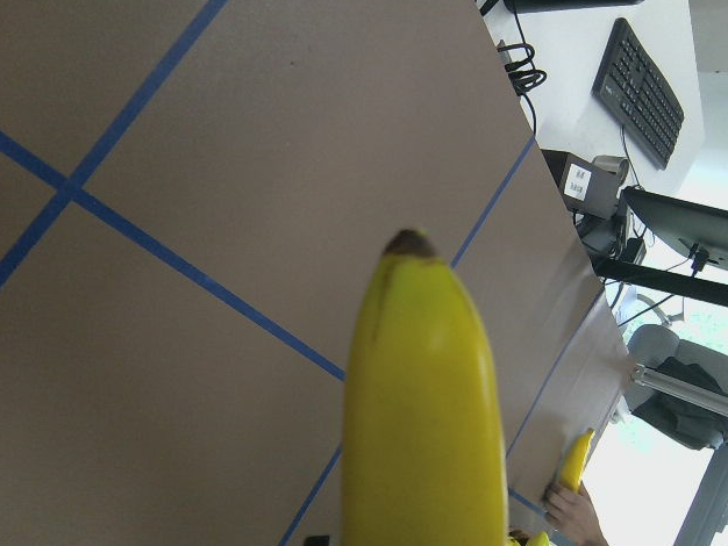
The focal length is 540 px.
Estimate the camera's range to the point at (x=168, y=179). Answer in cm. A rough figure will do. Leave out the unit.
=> 40
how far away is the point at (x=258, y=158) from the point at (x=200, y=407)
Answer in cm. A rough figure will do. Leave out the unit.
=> 22
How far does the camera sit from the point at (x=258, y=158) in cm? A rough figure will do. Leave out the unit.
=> 45
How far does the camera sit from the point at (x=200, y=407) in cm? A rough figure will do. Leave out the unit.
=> 47
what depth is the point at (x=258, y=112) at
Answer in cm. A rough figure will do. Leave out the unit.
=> 44
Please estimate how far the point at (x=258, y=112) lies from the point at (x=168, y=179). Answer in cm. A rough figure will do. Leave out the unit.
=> 9
